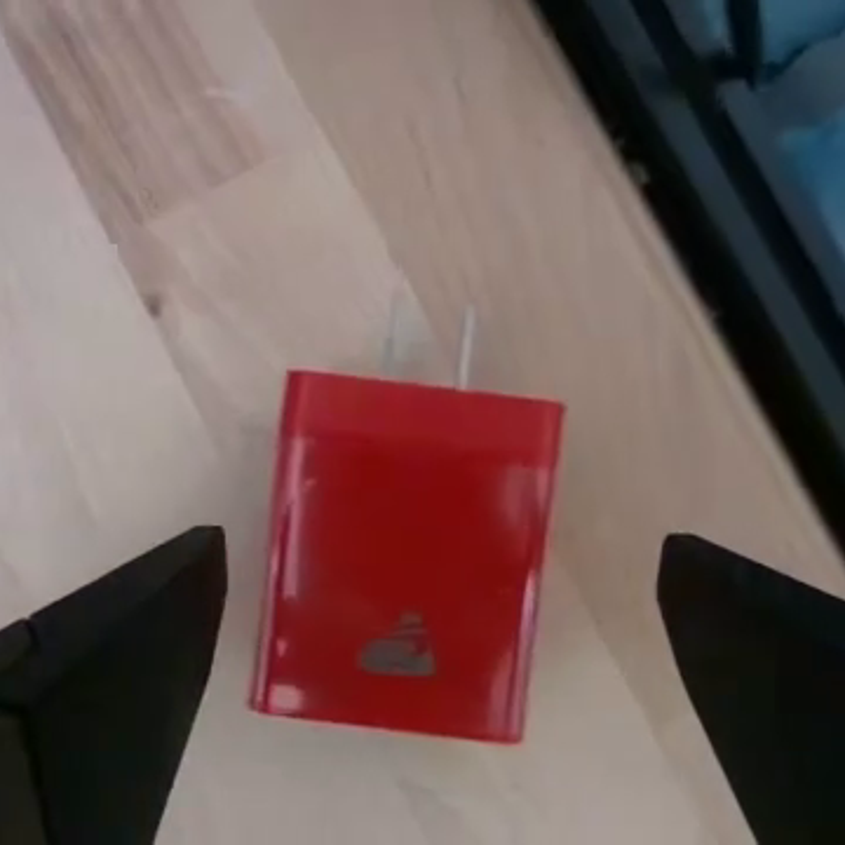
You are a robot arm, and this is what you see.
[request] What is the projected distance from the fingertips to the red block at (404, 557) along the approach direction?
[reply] About 0.009 m.
